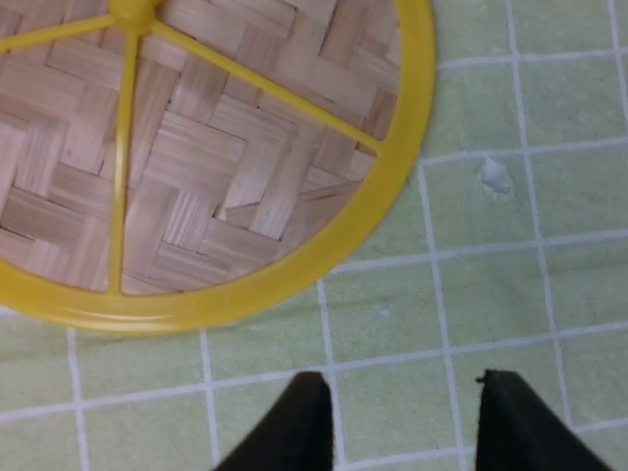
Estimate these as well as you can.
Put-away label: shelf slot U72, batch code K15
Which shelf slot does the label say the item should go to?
The item should go to shelf slot U72.
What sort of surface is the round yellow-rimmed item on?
Green tiles with pale grout lines
How much distance separates the camera from the surface at (84, 35)?
10.7 inches
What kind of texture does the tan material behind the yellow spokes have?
Woven
From this vantage point, how far off is the surface at (561, 112)?
11.9 inches
how far away is the spot @ (191, 311) from the camera in this shot
10.9 inches
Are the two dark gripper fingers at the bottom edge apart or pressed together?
The two gripper fingers are apart, with a gap between them.
